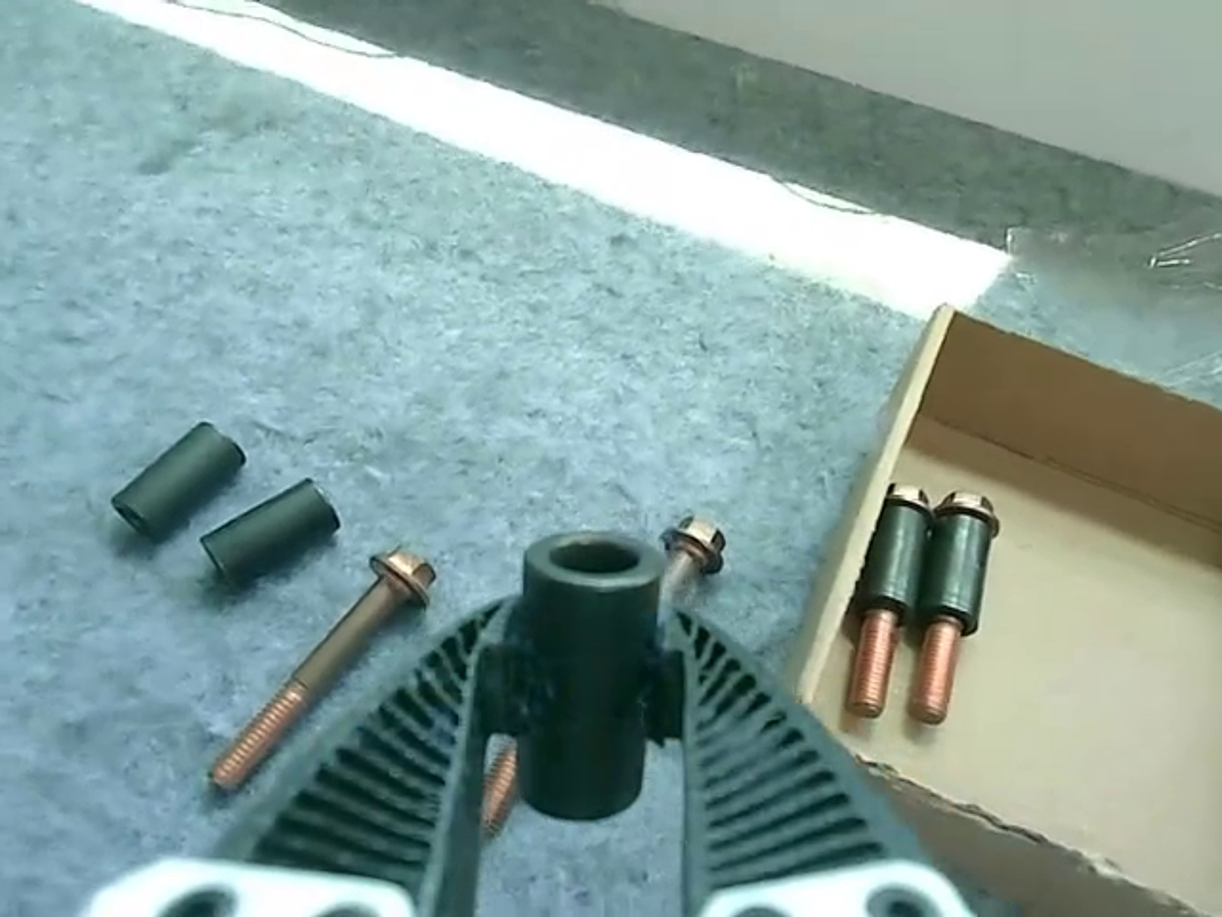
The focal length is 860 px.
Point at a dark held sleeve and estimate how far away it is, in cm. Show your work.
Position in the image: (594, 660)
Endpoints: (563, 818), (593, 532)
Apparent size = √((593 − 563)² + (818 − 532)²) = 288 px
Physical size ≈ 3.7 cm
Depth = focal length × physical size ÷ apparent size = 860 × 3.7 ÷ 288 = 11.0 cm
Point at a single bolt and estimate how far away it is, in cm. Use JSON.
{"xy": [327, 660], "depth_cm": 22.9}
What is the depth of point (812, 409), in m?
0.313
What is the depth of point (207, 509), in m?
0.262
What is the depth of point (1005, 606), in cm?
27.0
